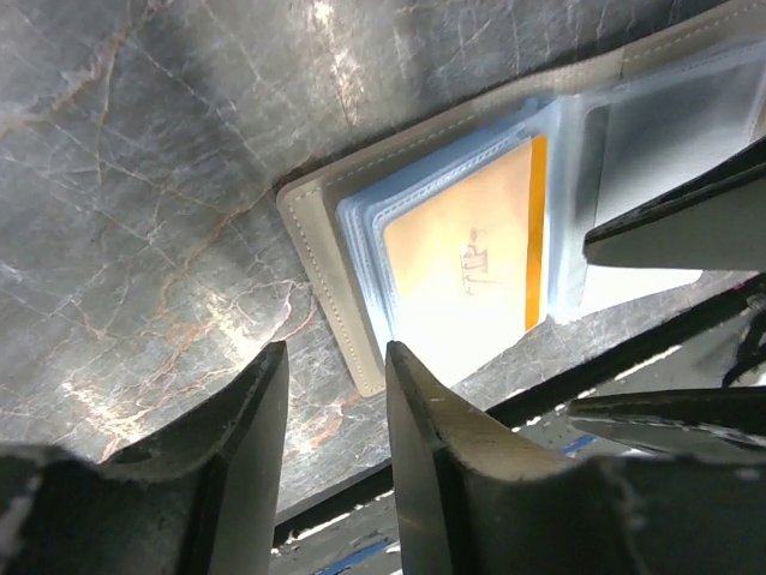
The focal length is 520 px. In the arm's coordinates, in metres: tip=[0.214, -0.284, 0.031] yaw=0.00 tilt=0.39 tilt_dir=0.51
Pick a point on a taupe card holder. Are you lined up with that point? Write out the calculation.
Taupe card holder: pixel (336, 286)
Where the gripper would land: (309, 298)
Error right in the picture ~ 0.009 m
Error up in the picture ~ 0.003 m
Picture right, in the arm's axes = (cos(yaw), sin(yaw)) = (cos(0.00), sin(0.00)) = (1.000, 0.000)
Picture up, in the arm's axes = (-sin(yaw), cos(yaw)) = (0.000, 1.000)
Move = error right * picture right + error up * picture up = 0.009 * (1.000, 0.000) + 0.003 * (0.000, 1.000) = (0.009, 0.003) m
Goal = tip + move = (0.214, -0.284) + (0.009, 0.003) = (0.223, -0.281) m
Length of the move = sqrt(0.009**2 + 0.003**2) = 0.009 m
Lined up (within 0.02 m)? 0.009 < 0.02, so yes
